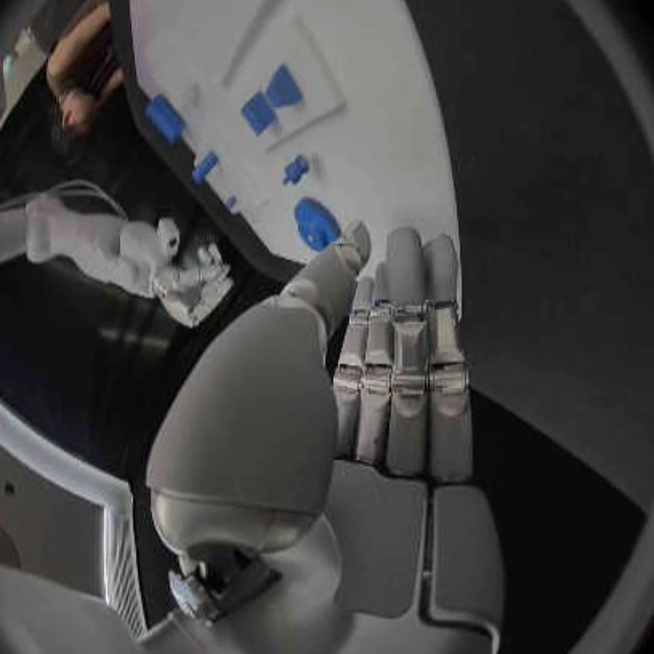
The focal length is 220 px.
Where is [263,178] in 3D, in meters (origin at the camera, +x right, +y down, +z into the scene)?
(-0.071, -0.138, 0.224)

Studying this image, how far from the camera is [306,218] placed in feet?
0.67

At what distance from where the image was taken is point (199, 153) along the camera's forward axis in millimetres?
266

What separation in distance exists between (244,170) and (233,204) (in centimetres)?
9.9

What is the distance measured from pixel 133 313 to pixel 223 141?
3.910 ft

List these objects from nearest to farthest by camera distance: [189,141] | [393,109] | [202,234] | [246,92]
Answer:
[393,109] < [246,92] < [189,141] < [202,234]

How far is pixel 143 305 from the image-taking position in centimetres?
93.9

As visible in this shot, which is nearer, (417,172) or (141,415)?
(417,172)

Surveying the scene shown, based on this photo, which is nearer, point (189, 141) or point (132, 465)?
point (189, 141)

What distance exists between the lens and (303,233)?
0.726ft

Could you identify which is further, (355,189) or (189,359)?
(189,359)

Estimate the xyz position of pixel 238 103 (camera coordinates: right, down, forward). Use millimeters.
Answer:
(-73, -156, 142)

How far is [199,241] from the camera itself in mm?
1020

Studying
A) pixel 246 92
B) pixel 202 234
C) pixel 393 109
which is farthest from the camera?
pixel 202 234

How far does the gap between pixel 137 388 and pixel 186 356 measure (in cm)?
40.3

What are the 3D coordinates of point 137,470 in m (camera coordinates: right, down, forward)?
(-1.562, 0.958, 1.228)

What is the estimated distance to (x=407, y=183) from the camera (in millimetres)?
123

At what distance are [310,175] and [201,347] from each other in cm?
133.9

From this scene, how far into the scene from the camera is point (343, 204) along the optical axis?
0.18m

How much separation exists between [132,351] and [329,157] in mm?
1439

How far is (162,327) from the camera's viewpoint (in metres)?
1.06

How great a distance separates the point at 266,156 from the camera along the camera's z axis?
187 millimetres

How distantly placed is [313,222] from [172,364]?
4.589ft
